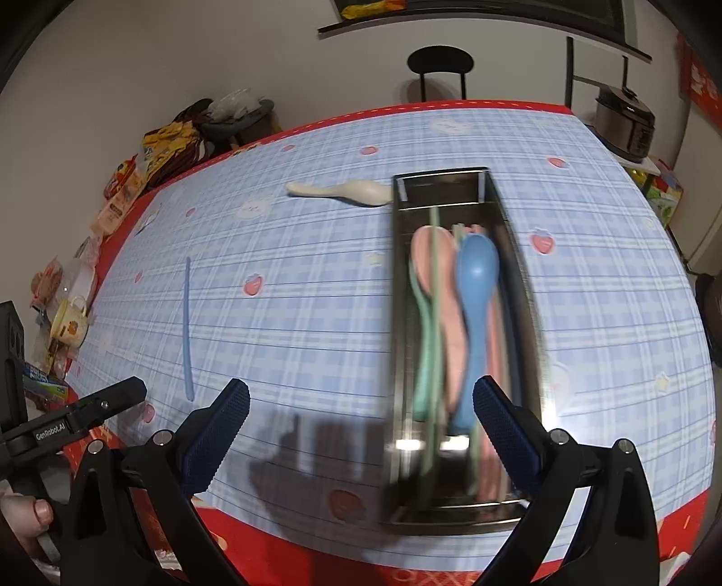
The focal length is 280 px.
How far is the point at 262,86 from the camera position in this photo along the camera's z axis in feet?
3.094

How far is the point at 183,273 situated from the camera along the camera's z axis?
0.344m

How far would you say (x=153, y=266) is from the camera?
0.393 meters

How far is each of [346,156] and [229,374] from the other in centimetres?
32.9

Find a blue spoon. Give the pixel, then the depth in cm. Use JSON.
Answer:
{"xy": [473, 311], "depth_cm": 18.0}

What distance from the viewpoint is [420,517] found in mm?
121

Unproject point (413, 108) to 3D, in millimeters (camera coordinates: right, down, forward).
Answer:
(99, -351, 416)

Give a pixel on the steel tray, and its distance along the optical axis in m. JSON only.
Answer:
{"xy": [515, 254], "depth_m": 0.173}

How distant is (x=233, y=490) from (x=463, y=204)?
1.134 feet

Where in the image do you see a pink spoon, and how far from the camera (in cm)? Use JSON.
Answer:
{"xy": [446, 288], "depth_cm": 19.9}

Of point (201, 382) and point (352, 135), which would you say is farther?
point (352, 135)

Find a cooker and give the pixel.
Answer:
(625, 124)

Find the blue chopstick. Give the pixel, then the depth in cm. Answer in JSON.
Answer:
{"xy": [186, 328], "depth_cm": 28.5}

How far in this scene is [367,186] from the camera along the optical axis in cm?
28.9

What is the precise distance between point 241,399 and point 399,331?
0.104 m

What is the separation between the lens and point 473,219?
0.247m

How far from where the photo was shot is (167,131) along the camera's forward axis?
0.786 m

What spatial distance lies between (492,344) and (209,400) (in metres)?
0.252

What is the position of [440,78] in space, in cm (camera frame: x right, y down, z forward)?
(33.8, -92.1, 84.6)

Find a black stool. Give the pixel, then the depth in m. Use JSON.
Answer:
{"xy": [440, 67], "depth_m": 0.692}

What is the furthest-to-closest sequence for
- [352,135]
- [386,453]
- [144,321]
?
[352,135], [144,321], [386,453]

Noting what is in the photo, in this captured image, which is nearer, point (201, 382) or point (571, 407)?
point (571, 407)

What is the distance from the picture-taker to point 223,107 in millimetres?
837
